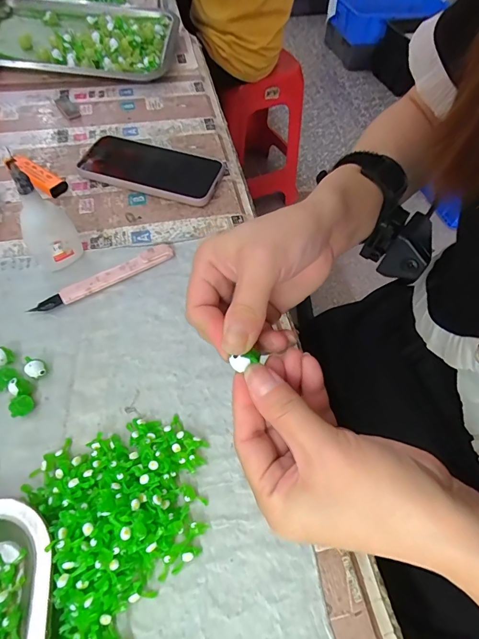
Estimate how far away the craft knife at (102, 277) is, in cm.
35.4
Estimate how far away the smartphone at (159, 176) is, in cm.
44.1
